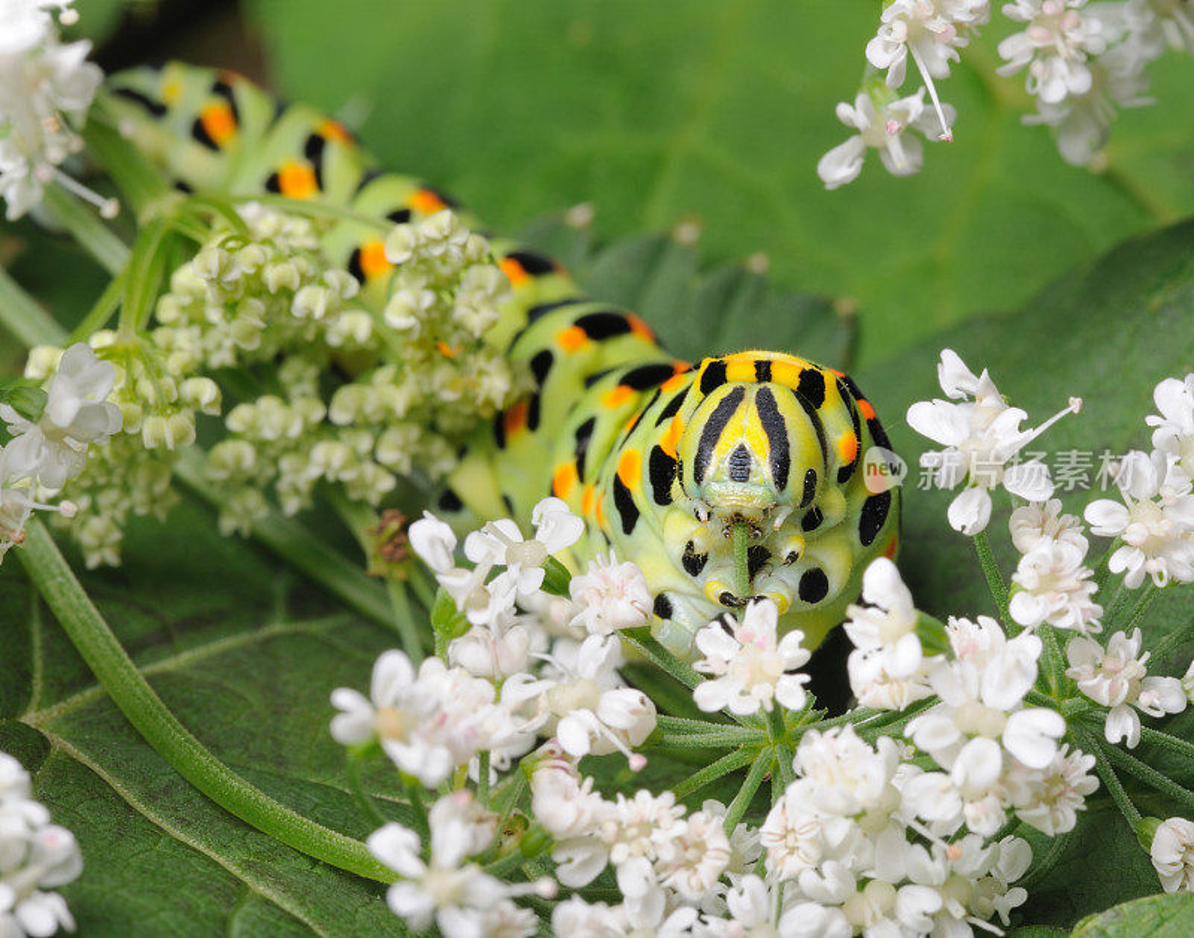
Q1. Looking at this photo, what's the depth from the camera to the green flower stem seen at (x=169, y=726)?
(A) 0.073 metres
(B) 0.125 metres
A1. A

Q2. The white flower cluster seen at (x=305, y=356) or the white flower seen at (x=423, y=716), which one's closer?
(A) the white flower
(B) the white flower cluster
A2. A

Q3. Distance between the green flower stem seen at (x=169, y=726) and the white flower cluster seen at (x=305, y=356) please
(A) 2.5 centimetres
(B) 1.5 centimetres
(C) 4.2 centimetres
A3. B

